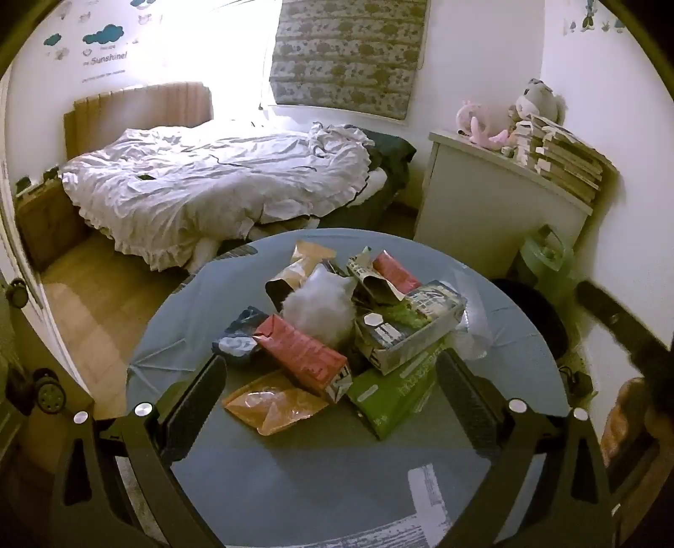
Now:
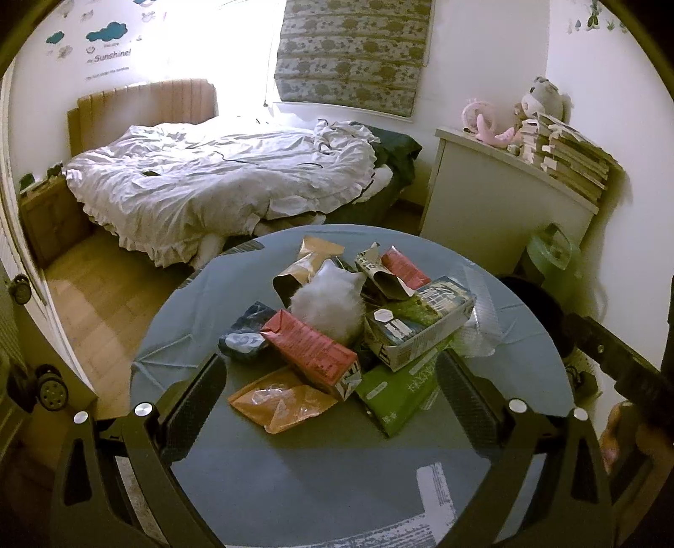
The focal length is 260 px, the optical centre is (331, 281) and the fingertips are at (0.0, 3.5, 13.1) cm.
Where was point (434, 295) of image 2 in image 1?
[424, 299]
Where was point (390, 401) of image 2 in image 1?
[381, 404]
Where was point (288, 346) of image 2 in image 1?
[280, 350]
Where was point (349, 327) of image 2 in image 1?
[339, 331]
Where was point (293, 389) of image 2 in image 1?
[285, 392]
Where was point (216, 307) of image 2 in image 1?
[209, 312]
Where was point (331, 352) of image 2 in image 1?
[322, 356]
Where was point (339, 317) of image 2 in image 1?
[330, 321]
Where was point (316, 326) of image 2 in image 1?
[307, 330]
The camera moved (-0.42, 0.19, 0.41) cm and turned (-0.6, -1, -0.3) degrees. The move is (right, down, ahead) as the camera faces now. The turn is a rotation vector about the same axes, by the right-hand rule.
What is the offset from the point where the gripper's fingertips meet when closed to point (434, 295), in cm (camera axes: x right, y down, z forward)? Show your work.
Same point in image 1: (424, 299)
Lens distortion: small
Corrected for the turn = (424, 299) rotated by (0.6, 1, 0.3) degrees = (429, 297)
Disparity in x = 429 - 434 = -5 px, too small to triangulate
Depth by eye ≈ 24.6 cm
Right of the camera ≈ 10.3 cm
Down from the camera ≈ 1.4 cm
From the fingertips = (right, down, depth) - fingertips = (10.3, 1.4, 24.6) - (0.0, 3.5, 13.1) = (10.3, -2.1, 11.5) cm
Would closing now pinch that exact spot? no
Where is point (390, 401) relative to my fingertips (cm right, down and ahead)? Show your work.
Same point in image 1: (381, 404)
Lens distortion: small
Corrected for the turn = (381, 404) rotated by (0.6, 1, 0.3) degrees = (385, 401)
Disparity in x = 385 - 390 = -5 px, too small to triangulate
Depth by eye ≈ 21.3 cm
Right of the camera ≈ 5.3 cm
Down from the camera ≈ 10.9 cm
From the fingertips = (right, down, depth) - fingertips = (5.3, 10.9, 21.3) - (0.0, 3.5, 13.1) = (5.3, 7.4, 8.2) cm
Would closing now pinch that exact spot? no
